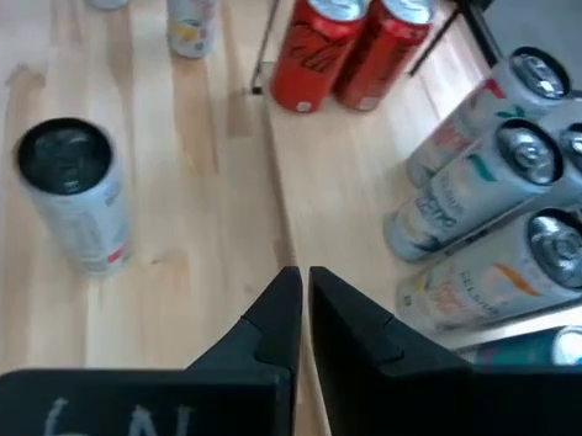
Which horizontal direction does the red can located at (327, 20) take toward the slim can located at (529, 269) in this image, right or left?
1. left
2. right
2. right
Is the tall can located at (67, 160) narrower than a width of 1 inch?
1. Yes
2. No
2. No
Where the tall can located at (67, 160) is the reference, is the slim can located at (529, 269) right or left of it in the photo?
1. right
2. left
1. right
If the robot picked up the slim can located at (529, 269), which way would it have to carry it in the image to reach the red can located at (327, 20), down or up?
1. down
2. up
2. up
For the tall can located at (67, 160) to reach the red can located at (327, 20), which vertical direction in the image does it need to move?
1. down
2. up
2. up
